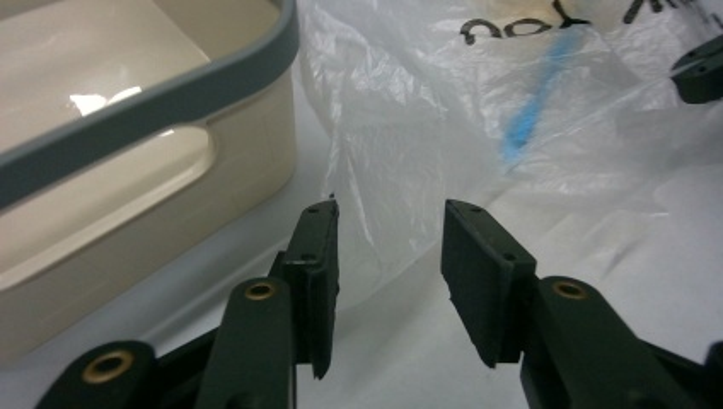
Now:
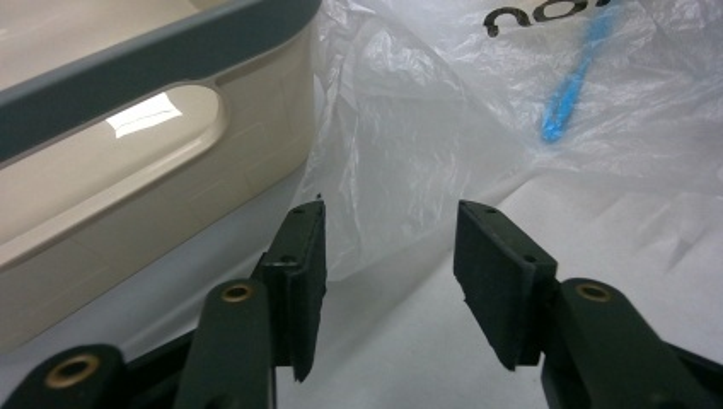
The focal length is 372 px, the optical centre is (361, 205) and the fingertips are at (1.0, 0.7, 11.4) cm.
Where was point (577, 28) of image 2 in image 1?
[544, 42]
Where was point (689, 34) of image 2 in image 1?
[636, 60]
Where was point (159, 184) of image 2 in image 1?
[156, 208]
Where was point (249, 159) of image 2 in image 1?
[237, 183]
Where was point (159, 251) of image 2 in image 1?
[155, 265]
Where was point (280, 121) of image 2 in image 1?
[264, 150]
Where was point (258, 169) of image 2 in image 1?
[245, 191]
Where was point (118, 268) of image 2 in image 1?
[118, 281]
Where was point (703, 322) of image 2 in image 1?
[632, 324]
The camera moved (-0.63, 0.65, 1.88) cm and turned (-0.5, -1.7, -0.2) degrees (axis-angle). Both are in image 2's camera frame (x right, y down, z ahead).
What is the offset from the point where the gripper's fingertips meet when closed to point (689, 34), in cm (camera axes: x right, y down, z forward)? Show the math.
In image 1: (636, 60)
Lens distortion: small
Corrected for the turn = (636, 60) rotated by (0.5, 1.7, 0.2) degrees = (655, 54)
Shift in x = 655 - 689 = -34 px
Pixels from centre = 655 - 361 = 294 px
Depth = (focal length * move right - pixels from centre * move ahead) / shift = (372 * (-0.63) - 294 * 1.88) / (-34) = (-234.36 - 552.72) / (-34) = -787.08 / (-34) = 23.1 cm
Right of the camera ≈ 20.6 cm
Down from the camera ≈ -10.7 cm
Offset = (right, down, depth) - fingertips = (20.6, -10.7, 23.1) - (1.0, 0.7, 11.4) = (19.6, -11.4, 11.7) cm
Between the fingers? no
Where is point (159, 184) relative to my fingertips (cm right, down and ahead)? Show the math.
In image 1: (156, 208)
Lens distortion: small
Corrected for the turn = (156, 208) rotated by (0.5, 1.7, 0.2) degrees = (170, 204)
Shift in y = 204 - 184 = 20 px
Pixels from centre = 204 - 205 = -1 px
Depth = (focal length * move down - pixels from centre * move ahead) / shift = (372 * 0.65 - (-1) * 1.88) / 20 = (241.8 - (-1.88)) / 20 = 243.68 / 20 = 12.2 cm
Right of the camera = (x - centre x) * depth / focal length = (159 - 361) * 12.2 / 372 = -6.6 cm
Down from the camera = (y - centre y) * depth / focal length = (184 - 205) * 12.2 / 372 = -0.7 cm
Offset = (right, down, depth) - fingertips = (-6.6, -0.7, 12.2) - (1.0, 0.7, 11.4) = (-7.6, -1.4, 0.8) cm
Between the fingers? no
